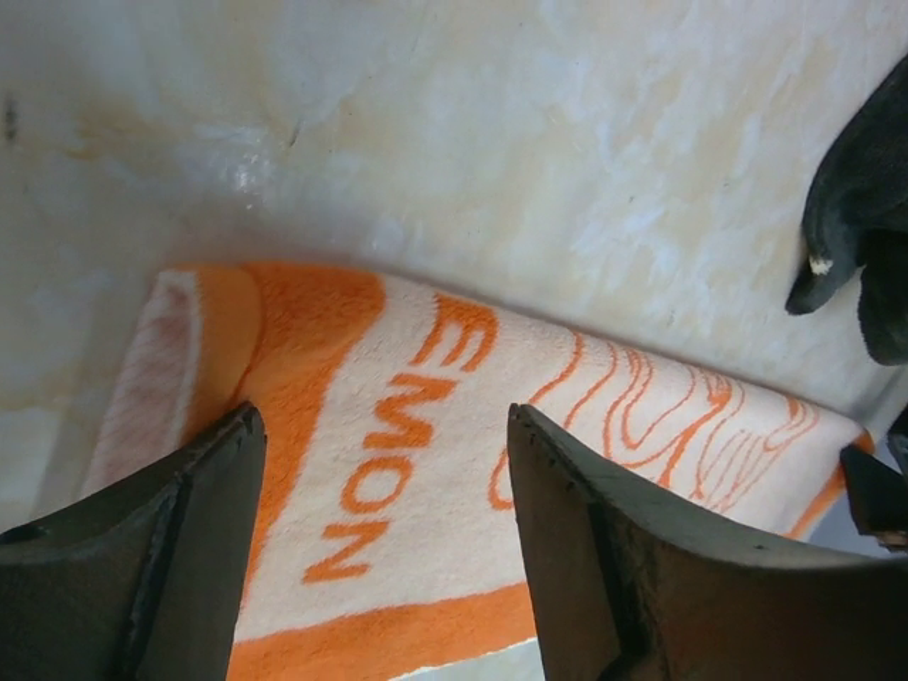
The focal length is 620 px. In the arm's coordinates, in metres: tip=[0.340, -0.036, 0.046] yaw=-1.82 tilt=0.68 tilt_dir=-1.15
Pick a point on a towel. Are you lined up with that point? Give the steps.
Towel: pixel (385, 368)
Going straight down, the gripper lands at: (340, 379)
Offset right in the image ≈ 0.015 m
Offset up in the image ≈ -0.001 m
Image right, in the arm's axes = (cos(yaw), sin(yaw)) = (cos(-1.82), sin(-1.82)) = (-0.247, -0.969)
Image up, in the arm's axes = (-sin(yaw), cos(yaw)) = (0.969, -0.247)
Move = offset right × image right + offset up × image up = 0.015 × (-0.247, -0.969) + (-0.001) × (0.969, -0.247) = (-0.005, -0.014) m
New position = tip + move = (0.340, -0.036) + (-0.005, -0.014) = (0.335, -0.050) m
Distance to move = √((-0.005)² + (-0.014)²) = 0.015 m
Lined up (within 0.02 m)? 0.015 < 0.02, so yes
